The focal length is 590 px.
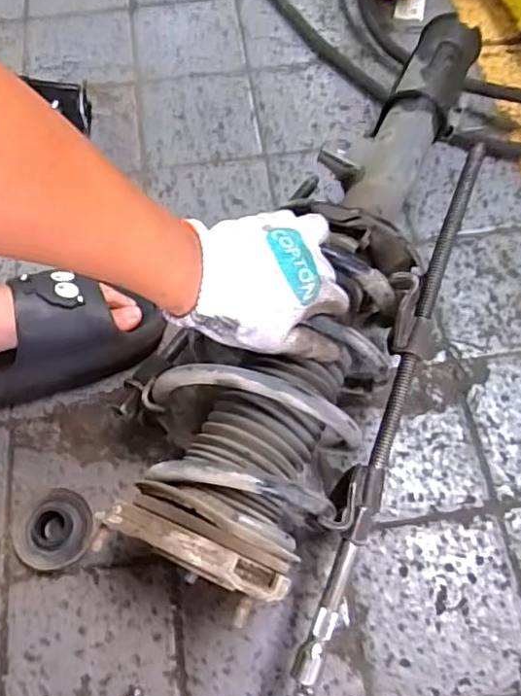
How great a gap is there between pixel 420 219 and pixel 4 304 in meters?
0.470

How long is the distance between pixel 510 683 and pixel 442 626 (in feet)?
0.228

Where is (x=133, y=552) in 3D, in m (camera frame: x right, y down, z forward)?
(-0.119, 0.191, 0.546)

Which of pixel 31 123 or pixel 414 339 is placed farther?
pixel 414 339

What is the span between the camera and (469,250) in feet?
2.246

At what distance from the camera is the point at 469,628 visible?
51.4 centimetres

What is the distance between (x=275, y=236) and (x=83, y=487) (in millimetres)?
316

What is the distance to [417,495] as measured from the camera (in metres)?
0.565

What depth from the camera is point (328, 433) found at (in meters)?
0.530

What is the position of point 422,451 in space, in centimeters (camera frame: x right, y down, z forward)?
(16.1, 10.3, 58.3)

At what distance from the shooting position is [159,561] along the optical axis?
1.774 feet

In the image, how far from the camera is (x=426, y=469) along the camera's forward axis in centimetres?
57.6

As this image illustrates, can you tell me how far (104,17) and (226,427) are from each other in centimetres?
71.8

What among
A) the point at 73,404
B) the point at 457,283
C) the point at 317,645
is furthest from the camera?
the point at 457,283

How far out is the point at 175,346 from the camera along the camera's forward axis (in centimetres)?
55.8

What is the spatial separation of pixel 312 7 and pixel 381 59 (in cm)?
13.8

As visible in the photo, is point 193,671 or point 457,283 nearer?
point 193,671

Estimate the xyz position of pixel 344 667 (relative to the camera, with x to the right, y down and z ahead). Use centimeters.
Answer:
(7.2, 27.5, 50.1)

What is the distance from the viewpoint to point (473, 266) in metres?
0.677

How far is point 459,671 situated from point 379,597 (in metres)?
0.087

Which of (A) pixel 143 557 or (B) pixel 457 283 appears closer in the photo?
(A) pixel 143 557

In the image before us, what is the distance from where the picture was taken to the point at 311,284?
1.410ft

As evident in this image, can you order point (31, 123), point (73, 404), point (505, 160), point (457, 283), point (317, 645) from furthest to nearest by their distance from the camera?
point (505, 160)
point (457, 283)
point (73, 404)
point (317, 645)
point (31, 123)
